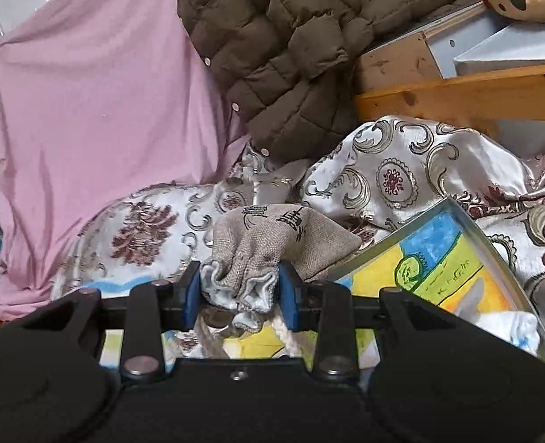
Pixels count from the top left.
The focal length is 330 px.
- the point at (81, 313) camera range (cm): 7.6
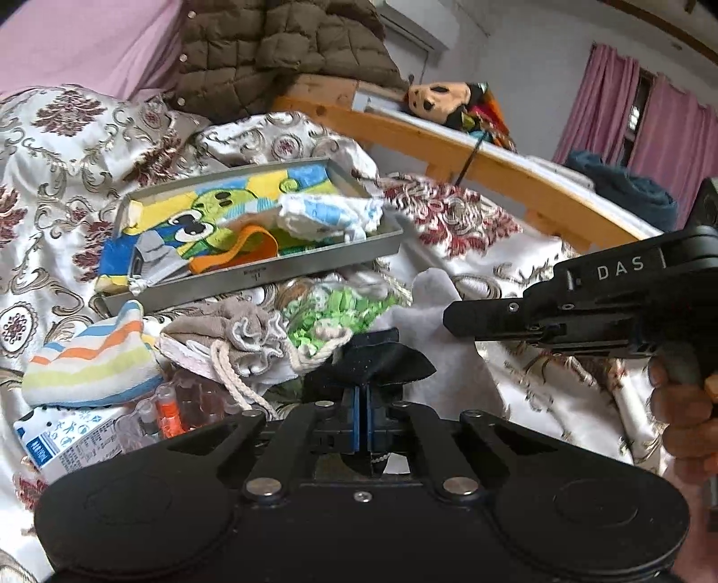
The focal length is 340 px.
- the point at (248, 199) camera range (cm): 47.1
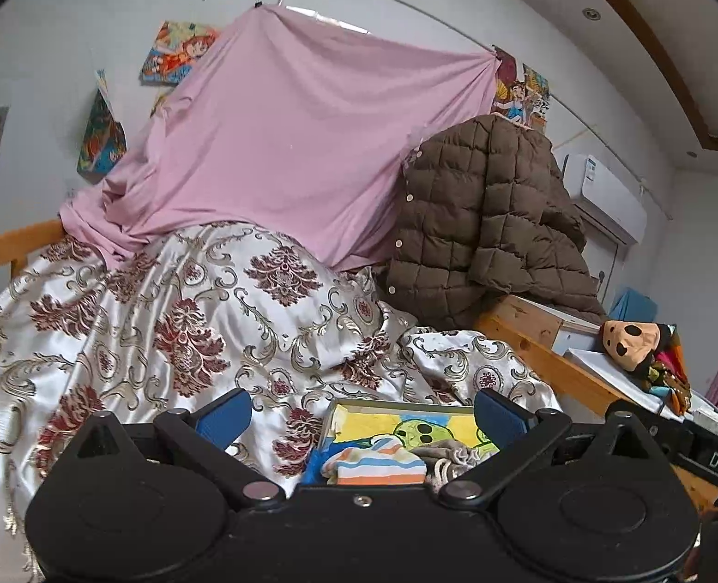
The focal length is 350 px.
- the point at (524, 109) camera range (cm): 128.6
